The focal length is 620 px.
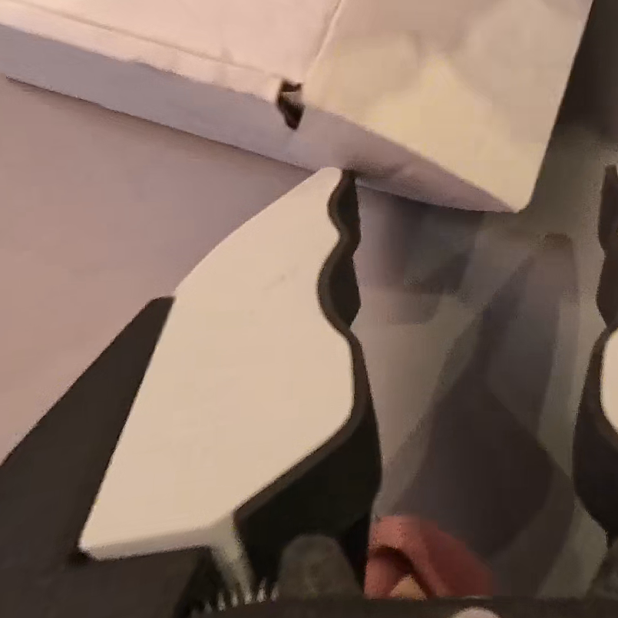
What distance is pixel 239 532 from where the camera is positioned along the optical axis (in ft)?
0.228

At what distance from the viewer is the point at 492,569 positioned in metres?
0.147

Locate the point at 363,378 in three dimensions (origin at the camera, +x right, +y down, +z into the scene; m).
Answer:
(0.008, 0.008, 0.081)

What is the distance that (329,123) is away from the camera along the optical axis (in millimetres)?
119

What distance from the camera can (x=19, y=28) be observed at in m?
0.127

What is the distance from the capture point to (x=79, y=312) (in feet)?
0.594

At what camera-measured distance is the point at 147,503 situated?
7.4cm

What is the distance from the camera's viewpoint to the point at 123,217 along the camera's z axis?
0.180m

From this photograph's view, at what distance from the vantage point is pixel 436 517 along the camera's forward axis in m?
0.152

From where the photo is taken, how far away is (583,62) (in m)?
0.148
